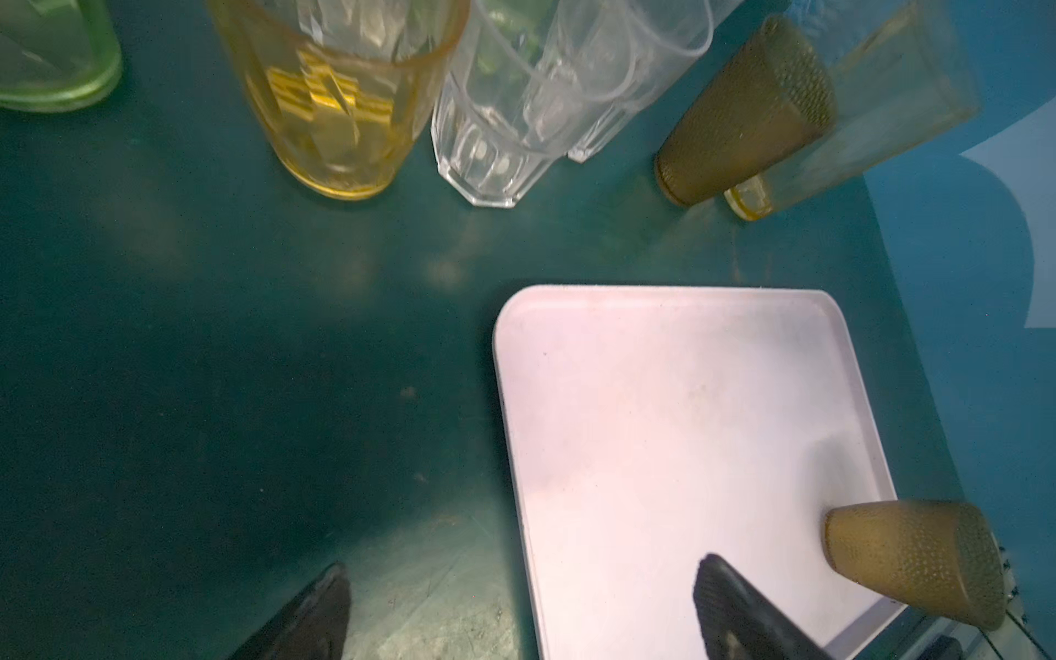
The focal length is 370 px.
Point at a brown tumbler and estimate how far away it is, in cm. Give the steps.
Pixel: (918, 551)
Endpoints: (905, 602), (933, 501)
Size in the image = sqrt((933 - 905)^2 + (602 - 501)^2) = 105 px
Physical size: about 6.8 cm
Depth = focal length * physical size / size in the image = 370 * 6.8 / 105 = 24.0 cm
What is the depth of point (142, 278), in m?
0.14
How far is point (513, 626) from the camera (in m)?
0.18
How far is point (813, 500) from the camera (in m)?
0.31
